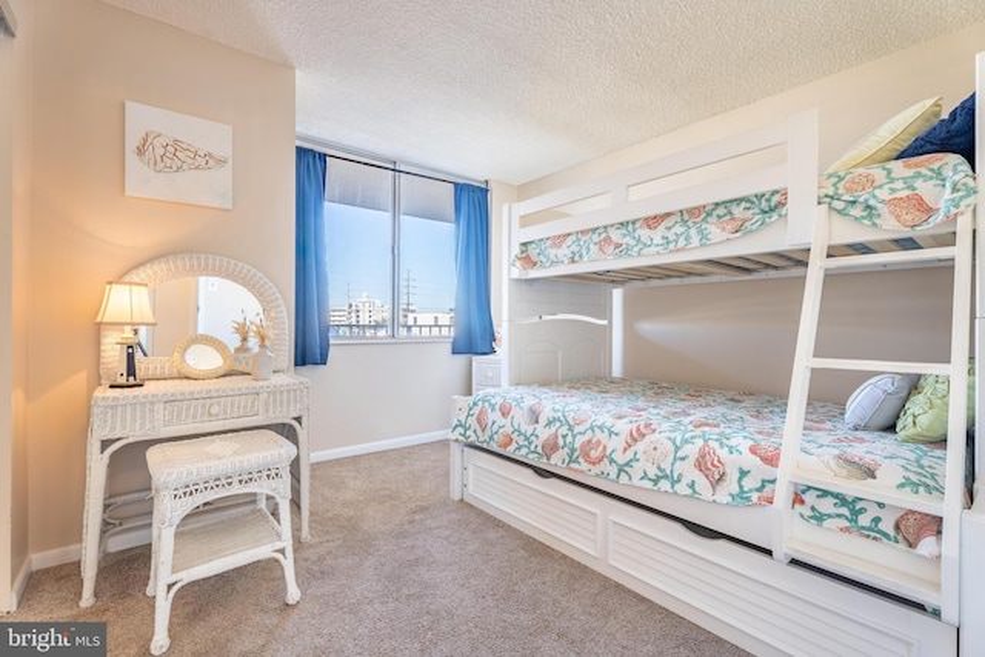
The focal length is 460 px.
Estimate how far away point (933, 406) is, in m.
1.471
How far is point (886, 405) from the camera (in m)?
1.665
